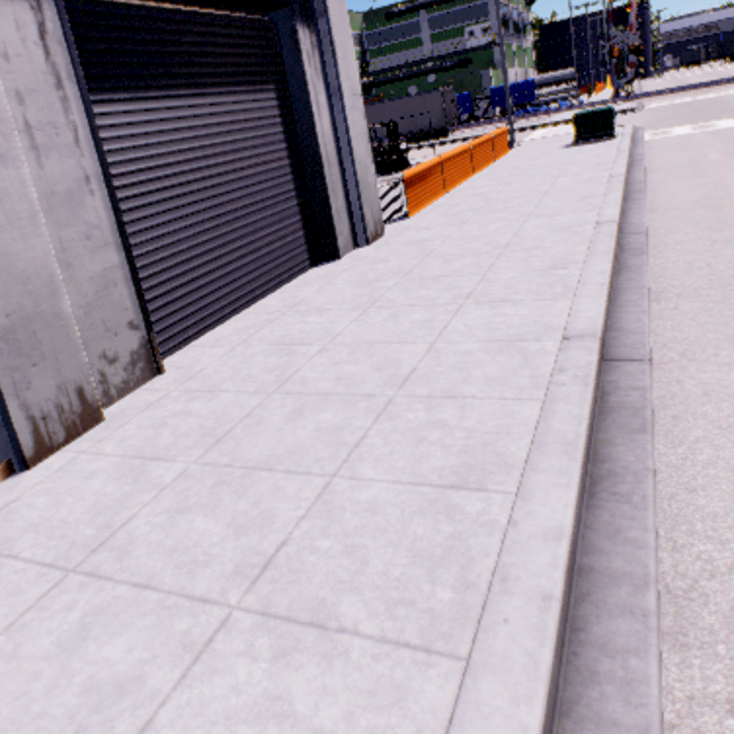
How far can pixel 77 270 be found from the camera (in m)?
5.95

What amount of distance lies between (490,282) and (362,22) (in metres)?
76.7

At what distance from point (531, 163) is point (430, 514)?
722 inches

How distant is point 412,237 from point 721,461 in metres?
8.33

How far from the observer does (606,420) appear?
498 centimetres

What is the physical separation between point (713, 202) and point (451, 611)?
10.9 meters

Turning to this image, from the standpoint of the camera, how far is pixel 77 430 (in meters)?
5.78

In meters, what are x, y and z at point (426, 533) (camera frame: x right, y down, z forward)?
(0.32, 0.93, 3.76)

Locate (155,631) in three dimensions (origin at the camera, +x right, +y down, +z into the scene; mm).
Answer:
(-1119, 1358, 3362)

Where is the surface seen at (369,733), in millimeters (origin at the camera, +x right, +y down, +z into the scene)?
(-4, 1435, 2682)

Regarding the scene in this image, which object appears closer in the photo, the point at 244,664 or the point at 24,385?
the point at 244,664

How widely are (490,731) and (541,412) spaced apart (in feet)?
8.43

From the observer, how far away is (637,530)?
383 cm

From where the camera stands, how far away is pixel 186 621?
3395 millimetres

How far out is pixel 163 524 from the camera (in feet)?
14.0

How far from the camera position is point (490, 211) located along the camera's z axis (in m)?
13.0

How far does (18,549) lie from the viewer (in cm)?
425

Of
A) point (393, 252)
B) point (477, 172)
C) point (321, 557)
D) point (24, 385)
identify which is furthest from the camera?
point (477, 172)

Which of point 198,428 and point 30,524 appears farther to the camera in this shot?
point 198,428

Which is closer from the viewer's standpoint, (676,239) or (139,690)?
(139,690)

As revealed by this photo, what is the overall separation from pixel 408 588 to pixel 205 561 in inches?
49.6

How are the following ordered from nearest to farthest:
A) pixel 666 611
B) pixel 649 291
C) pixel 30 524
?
pixel 666 611 → pixel 30 524 → pixel 649 291

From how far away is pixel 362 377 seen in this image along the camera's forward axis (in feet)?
19.7
